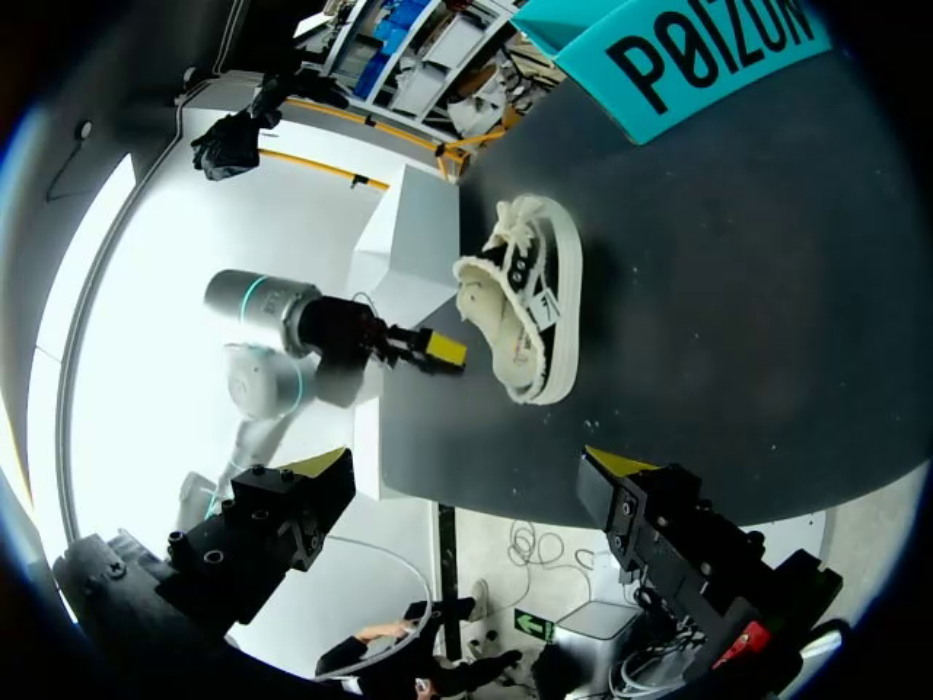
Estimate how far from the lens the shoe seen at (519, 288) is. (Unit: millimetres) about 299 millimetres
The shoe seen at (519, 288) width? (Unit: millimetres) about 139 millimetres
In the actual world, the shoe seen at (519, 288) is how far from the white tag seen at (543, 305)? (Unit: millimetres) about 30 millimetres
